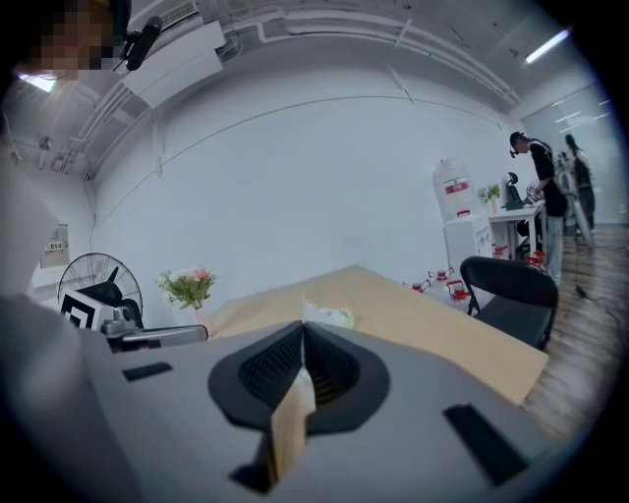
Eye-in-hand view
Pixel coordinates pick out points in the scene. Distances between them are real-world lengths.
pixel (256, 281) → pixel (257, 255) length = 18.3 cm.
distance camera to pixel (238, 223) = 98.7 cm.
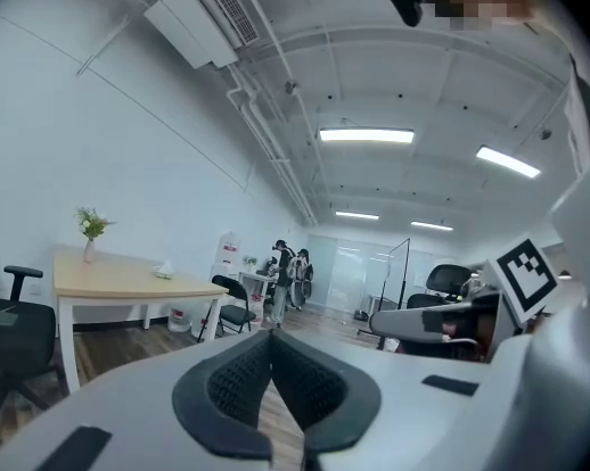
pixel (296, 153) → pixel (358, 105) length = 155.8 cm.
distance camera to pixel (218, 110) = 191.1 cm.
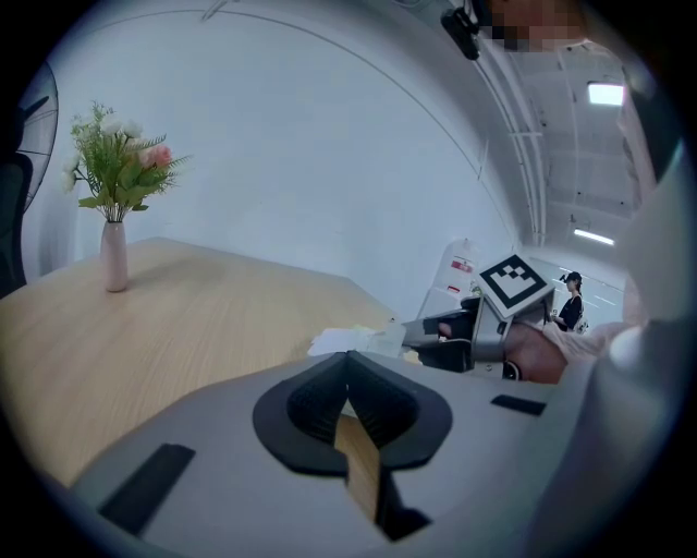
pixel (468, 342) → pixel (236, 249) length = 83.2 cm.
distance camera to pixel (236, 249) = 65.7 cm.
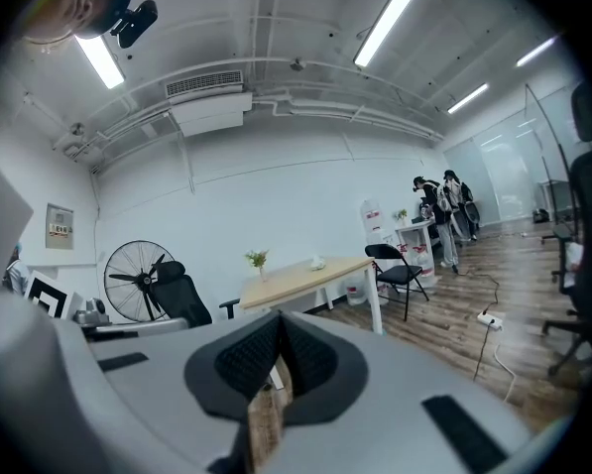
pixel (207, 143) → pixel (179, 149) length = 42.3 cm.
distance camera to pixel (321, 232) = 204.1 cm.
